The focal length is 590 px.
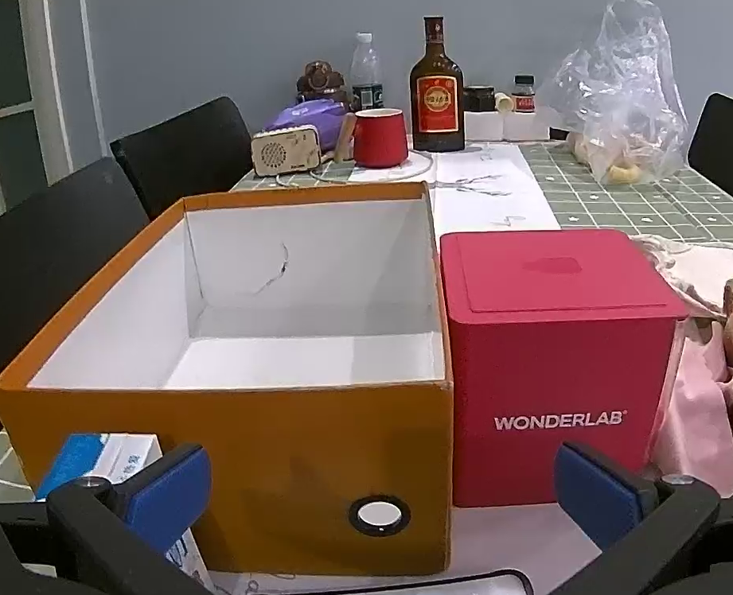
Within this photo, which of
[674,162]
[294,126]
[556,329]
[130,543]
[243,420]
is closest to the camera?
[130,543]

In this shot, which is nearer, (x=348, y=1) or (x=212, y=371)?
(x=212, y=371)

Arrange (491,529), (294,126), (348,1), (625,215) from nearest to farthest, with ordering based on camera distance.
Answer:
(491,529), (625,215), (294,126), (348,1)

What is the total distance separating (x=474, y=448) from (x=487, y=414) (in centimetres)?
2.2

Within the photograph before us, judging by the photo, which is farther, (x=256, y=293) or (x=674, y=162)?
(x=674, y=162)

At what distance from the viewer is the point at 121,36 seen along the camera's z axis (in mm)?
1176

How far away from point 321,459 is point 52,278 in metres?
0.43

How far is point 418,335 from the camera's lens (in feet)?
1.56

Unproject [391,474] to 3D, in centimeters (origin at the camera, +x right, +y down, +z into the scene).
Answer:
(1.0, 7.3, 23.8)

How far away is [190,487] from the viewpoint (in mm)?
127

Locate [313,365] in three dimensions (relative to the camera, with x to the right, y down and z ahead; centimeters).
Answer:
(-4.0, 5.1, 44.9)

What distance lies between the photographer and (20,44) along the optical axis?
51.22 inches

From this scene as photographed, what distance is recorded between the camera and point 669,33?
1.05m

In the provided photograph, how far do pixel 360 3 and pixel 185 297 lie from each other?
0.87 meters

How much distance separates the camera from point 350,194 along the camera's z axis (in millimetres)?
482

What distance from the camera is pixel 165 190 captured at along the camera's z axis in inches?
31.88

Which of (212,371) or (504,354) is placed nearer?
(504,354)

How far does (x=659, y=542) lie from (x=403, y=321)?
422 millimetres

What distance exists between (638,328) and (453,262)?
107mm

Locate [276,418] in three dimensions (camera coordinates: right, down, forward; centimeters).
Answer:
(-3.5, 4.7, 22.8)

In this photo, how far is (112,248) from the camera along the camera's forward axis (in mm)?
633

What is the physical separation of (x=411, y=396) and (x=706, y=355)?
0.737 ft

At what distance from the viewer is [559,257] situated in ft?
1.04
